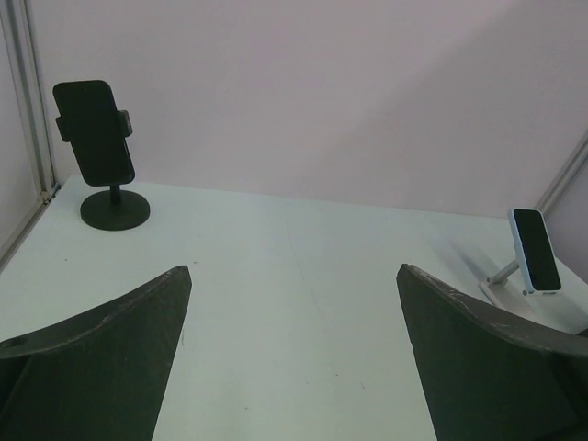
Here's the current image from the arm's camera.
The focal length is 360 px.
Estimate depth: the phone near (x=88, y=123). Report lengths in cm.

49.4 cm.

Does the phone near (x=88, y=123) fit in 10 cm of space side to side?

Yep.

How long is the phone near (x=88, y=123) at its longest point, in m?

0.147 m.

